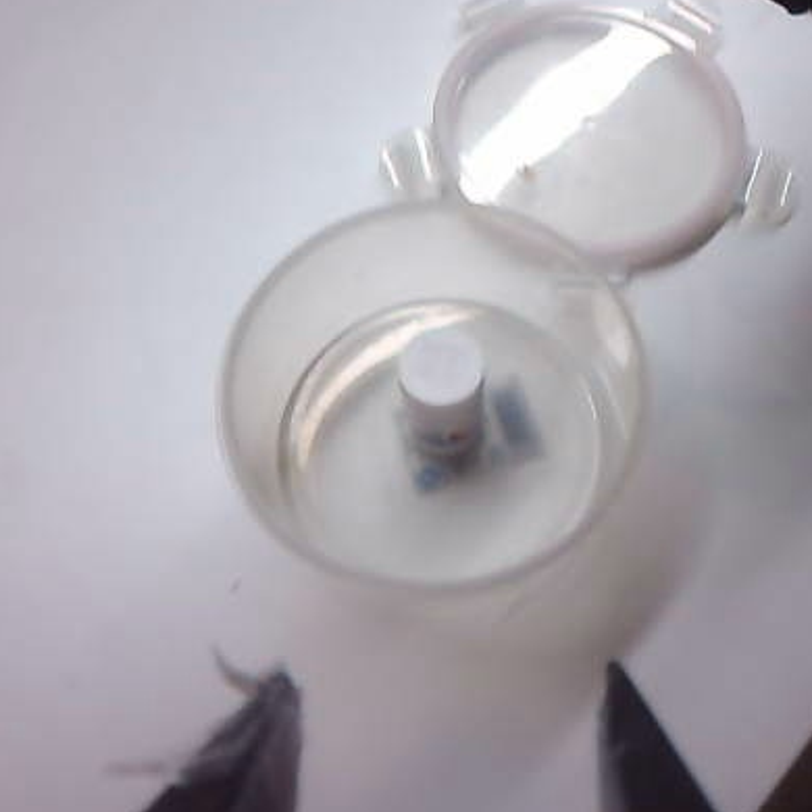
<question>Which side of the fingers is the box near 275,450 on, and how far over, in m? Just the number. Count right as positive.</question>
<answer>-0.106</answer>
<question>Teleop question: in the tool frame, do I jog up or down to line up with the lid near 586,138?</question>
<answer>down</answer>
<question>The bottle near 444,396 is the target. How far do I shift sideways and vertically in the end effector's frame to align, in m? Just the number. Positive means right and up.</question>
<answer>-0.029, -0.111</answer>
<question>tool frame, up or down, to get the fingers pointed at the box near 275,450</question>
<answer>down</answer>
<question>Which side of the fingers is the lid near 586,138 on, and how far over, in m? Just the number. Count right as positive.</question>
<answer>0.027</answer>
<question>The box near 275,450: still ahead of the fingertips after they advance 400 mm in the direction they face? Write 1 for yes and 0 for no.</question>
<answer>0</answer>
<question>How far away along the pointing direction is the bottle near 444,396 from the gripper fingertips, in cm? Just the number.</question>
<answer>22.4</answer>
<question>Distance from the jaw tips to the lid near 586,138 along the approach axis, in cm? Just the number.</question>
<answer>39.9</answer>
